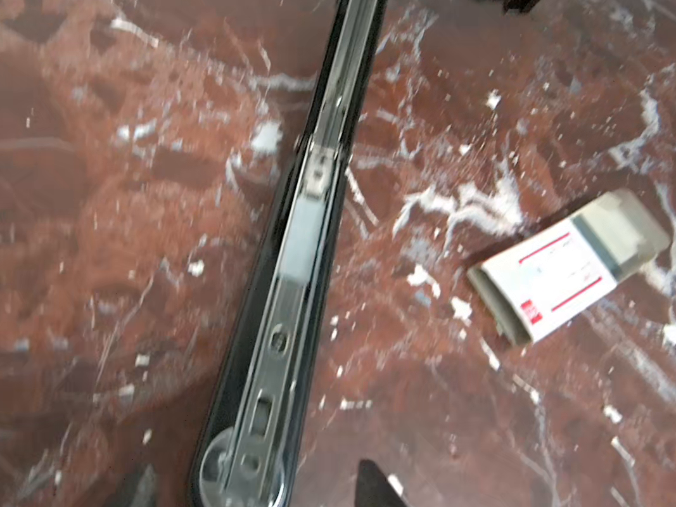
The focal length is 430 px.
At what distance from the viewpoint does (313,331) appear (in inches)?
6.40

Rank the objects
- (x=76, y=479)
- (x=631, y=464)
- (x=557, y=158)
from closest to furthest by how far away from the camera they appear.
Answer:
(x=76, y=479), (x=631, y=464), (x=557, y=158)

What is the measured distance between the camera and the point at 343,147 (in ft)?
0.61

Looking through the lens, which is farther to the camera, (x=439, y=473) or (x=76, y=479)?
(x=439, y=473)

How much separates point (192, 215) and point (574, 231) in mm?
201

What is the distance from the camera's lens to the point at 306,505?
0.525 feet

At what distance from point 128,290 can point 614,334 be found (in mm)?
241

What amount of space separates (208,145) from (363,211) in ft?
0.28

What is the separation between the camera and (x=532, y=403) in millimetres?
216

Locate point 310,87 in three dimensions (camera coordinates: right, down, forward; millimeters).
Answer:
(-18, -88, 242)

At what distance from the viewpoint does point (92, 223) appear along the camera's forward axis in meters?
0.17

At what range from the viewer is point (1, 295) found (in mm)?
142

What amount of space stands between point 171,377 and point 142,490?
3.19 inches

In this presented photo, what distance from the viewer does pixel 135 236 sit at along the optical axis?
0.17 metres

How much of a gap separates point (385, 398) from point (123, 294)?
11.6cm

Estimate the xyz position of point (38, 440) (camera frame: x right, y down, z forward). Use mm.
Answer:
(-104, 61, 132)

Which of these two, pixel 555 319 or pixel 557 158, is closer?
pixel 555 319

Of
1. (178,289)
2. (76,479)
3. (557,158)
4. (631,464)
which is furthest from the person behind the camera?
(557,158)

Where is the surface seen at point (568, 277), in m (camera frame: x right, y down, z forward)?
(0.110, 0.011, 0.240)

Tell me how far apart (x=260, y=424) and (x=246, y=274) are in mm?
62

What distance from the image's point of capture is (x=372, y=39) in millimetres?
198

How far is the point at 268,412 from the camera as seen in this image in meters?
0.15

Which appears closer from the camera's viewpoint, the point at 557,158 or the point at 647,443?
the point at 647,443
